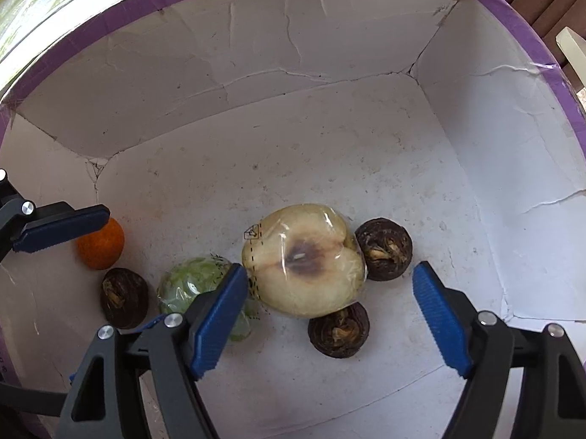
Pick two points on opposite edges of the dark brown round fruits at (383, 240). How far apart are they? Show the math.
Physical size ≈ 3.9 cm
Opposite edges: (377, 218), (395, 278)
Size in the image = √((395 - 377)² + (278 - 218)²) = 63 px
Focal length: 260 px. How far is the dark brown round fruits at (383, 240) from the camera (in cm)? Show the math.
Depth = focal length · physical size / size in the image = 260 · 3.9 / 63 = 16.1 cm
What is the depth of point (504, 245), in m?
0.174
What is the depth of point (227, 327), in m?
0.087
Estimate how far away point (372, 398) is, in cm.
14.3
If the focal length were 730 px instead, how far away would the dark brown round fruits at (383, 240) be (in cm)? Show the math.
Depth = focal length · physical size / size in the image = 730 · 3.9 / 63 = 45.2 cm
